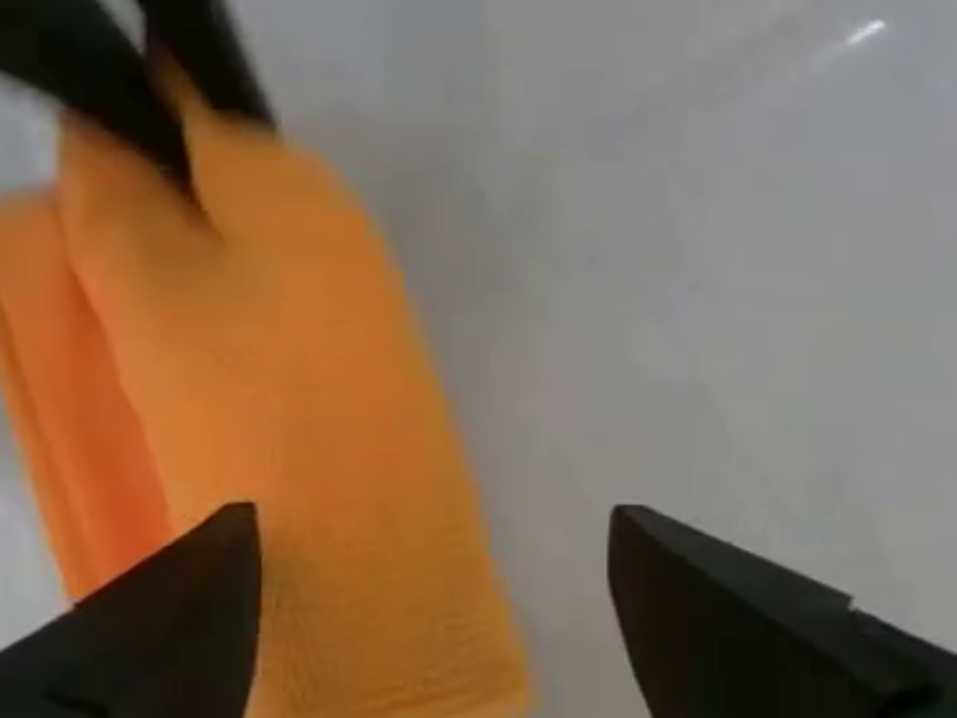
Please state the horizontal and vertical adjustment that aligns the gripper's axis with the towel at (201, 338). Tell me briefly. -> Go 4.2 cm left and 1.6 cm up.
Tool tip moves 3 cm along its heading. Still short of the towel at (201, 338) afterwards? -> Yes
